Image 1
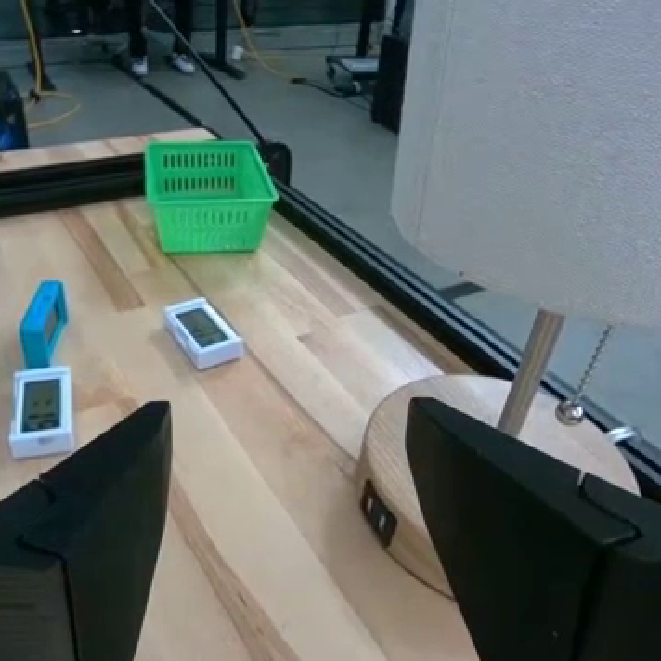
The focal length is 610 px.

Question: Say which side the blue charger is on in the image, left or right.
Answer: left

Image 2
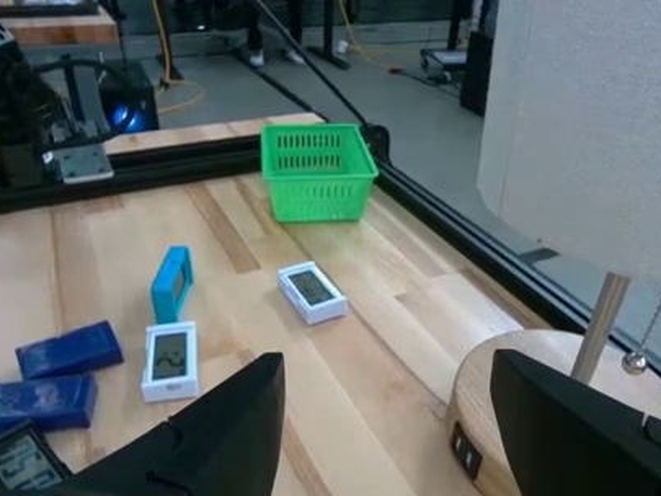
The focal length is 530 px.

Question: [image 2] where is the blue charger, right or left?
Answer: left

